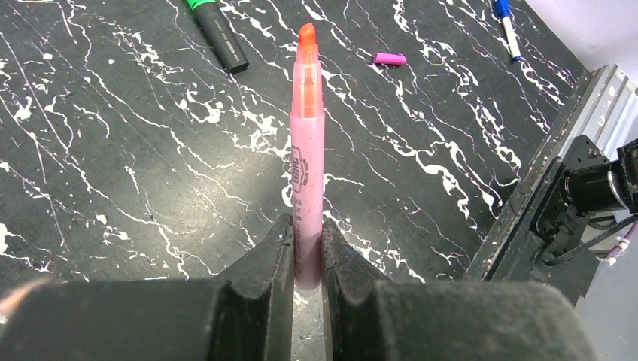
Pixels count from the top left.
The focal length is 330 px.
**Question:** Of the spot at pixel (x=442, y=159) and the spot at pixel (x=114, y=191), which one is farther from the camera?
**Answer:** the spot at pixel (x=442, y=159)

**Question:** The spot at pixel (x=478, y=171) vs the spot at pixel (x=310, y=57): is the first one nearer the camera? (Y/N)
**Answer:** N

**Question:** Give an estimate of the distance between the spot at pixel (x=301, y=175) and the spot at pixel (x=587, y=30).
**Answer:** 69.2 cm

